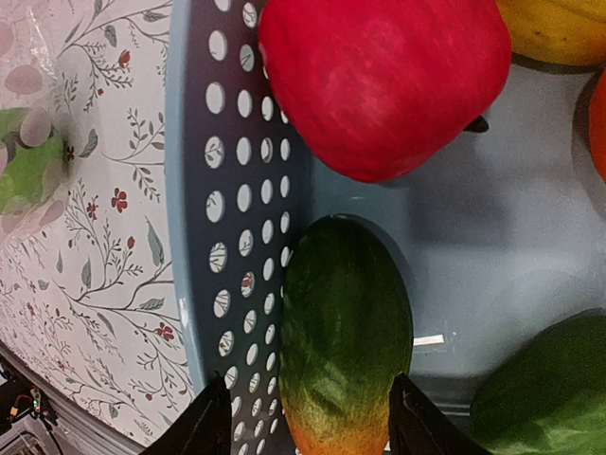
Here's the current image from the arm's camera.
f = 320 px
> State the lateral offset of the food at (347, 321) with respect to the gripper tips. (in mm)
From here, 13 mm to the right.
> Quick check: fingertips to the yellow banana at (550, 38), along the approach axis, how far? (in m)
Around 0.033 m forward.
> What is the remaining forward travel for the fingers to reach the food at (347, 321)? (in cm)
Still 1.7 cm.
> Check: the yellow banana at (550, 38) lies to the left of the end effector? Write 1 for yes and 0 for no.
0
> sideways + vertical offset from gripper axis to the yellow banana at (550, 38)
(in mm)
Shift 84 mm to the right and 114 mm up.
